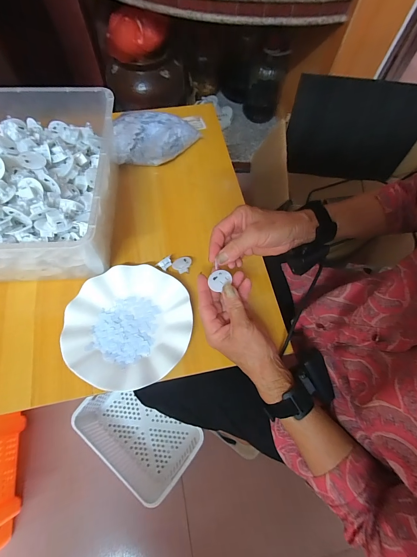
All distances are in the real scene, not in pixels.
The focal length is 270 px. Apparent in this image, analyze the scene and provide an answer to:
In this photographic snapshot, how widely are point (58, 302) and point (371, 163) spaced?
89.8 centimetres

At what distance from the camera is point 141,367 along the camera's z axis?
0.380m

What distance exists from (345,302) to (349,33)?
0.834 m

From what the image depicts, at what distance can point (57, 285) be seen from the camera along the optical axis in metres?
0.444

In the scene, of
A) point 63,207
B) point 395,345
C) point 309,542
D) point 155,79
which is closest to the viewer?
point 395,345

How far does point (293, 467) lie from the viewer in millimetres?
431

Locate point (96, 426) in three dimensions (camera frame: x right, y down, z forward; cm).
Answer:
(-32.3, 42.6, 77.4)

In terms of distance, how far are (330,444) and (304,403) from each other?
5.2 cm

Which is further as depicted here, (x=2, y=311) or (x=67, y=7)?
(x=67, y=7)

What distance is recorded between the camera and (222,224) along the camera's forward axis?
1.197ft

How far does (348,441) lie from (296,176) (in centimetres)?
70.7

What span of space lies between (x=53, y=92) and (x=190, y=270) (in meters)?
0.360

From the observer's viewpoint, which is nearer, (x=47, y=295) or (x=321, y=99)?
(x=47, y=295)

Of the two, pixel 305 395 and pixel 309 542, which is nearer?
pixel 305 395

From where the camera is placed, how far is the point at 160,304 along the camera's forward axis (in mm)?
424

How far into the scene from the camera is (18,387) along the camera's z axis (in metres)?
0.374

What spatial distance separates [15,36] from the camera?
865 millimetres

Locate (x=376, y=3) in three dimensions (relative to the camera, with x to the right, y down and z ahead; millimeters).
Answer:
(446, -728, 709)

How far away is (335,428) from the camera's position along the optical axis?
0.336 meters

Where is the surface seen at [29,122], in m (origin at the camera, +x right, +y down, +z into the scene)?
(-0.292, -0.255, 0.437)

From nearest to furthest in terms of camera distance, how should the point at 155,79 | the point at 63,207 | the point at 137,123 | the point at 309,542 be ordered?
the point at 63,207 < the point at 137,123 < the point at 309,542 < the point at 155,79

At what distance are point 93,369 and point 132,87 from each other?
1.069 metres

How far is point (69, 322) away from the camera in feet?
1.296
